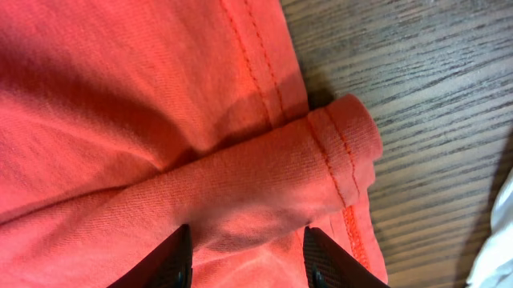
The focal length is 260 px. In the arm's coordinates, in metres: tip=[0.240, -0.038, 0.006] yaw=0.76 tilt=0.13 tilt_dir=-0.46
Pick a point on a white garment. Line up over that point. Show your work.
White garment: at (492, 269)
Where the gripper would land: (253, 226)
Offset right in the image ≈ 0.125 m
Offset up in the image ≈ -0.047 m
Image right, in the arm's axes = (cos(yaw), sin(yaw)) = (cos(0.76), sin(0.76)) = (0.725, 0.689)
Image up, in the arm's axes = (-sin(yaw), cos(yaw)) = (-0.689, 0.725)
Move = offset right × image right + offset up × image up = 0.125 × (0.725, 0.689) + (-0.047) × (-0.689, 0.725) = (0.123, 0.052) m
Goal = tip + move = (0.240, -0.038) + (0.123, 0.052) = (0.363, 0.014) m
Distance to move = √(0.123² + 0.052²) = 0.134 m
Lined up before moving (within 0.02 m)? 0.134 ≥ 0.02, so no
